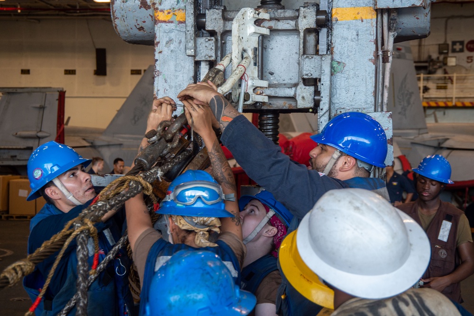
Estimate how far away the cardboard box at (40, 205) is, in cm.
1057.8
